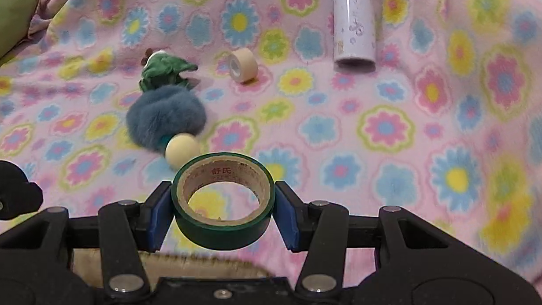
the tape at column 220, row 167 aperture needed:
0.04 m
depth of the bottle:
0.43 m
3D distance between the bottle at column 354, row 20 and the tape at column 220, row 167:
0.37 m
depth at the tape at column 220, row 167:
0.15 m
